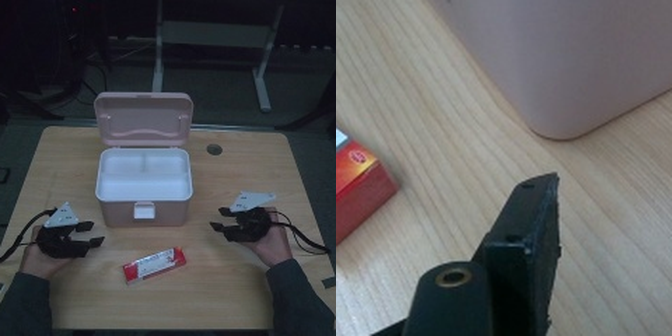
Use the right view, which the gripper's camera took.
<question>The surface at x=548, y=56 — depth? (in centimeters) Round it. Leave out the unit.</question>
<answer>15</answer>
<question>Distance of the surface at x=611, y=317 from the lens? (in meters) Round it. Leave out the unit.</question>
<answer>0.15</answer>
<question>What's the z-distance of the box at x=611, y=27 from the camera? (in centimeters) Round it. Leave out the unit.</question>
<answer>15</answer>
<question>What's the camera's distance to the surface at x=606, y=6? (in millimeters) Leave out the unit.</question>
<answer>138</answer>
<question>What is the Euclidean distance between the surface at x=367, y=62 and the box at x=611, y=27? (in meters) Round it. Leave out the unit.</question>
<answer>0.14</answer>
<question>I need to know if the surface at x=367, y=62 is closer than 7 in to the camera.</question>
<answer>No</answer>
